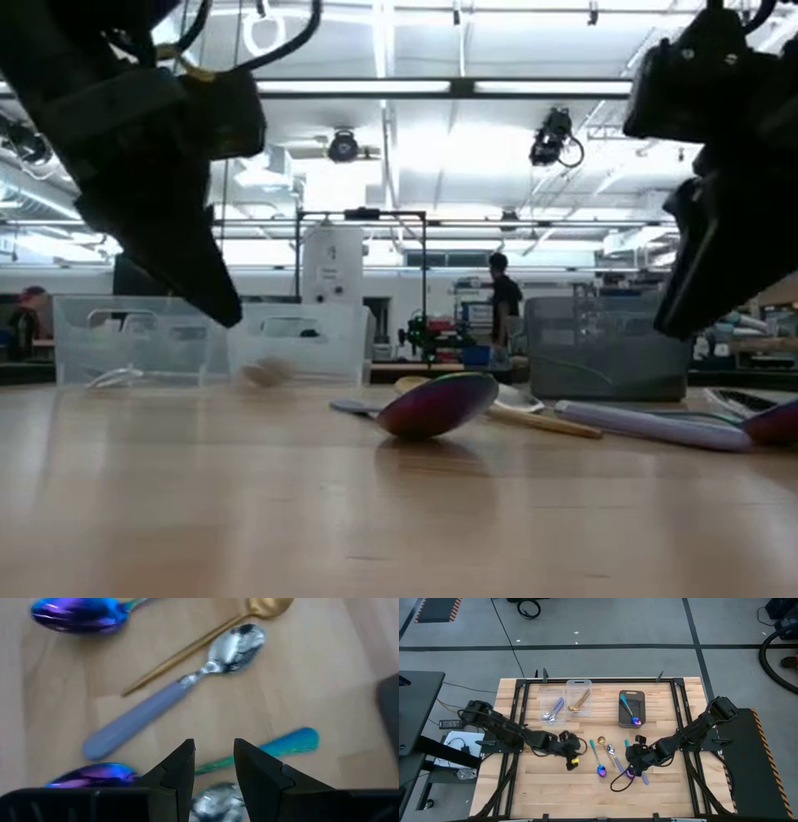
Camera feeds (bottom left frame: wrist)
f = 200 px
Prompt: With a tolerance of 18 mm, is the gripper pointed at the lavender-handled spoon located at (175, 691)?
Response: No

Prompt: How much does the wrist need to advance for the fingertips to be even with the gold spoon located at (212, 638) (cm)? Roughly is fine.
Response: 10 cm along the approach axis.

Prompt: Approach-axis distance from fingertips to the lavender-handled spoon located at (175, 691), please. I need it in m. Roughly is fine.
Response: 0.06 m from the fingertips.

